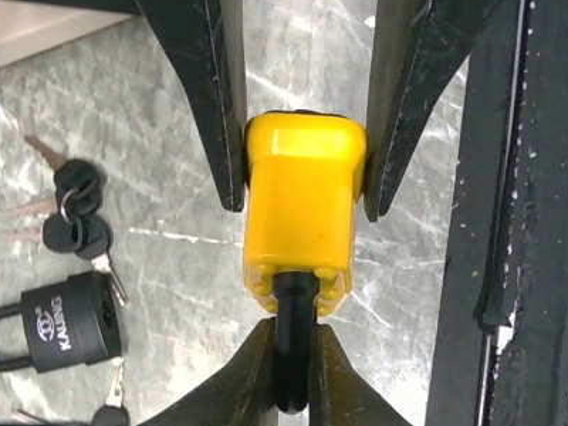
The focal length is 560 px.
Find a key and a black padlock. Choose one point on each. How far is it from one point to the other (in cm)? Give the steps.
Key: at (63, 237), depth ~ 35.7 cm
Black padlock: at (70, 318), depth ~ 33.4 cm
Offset across the image ~ 5.2 cm
Depth offset = 35.7 - 33.4 = 2.3 cm
Total distance = sqrt(offset across the image**2 + depth offset**2) = sqrt(5.2**2 + 2.3**2) = 5.7 cm
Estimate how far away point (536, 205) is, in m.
0.384
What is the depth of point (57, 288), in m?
0.339
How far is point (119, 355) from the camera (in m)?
0.355
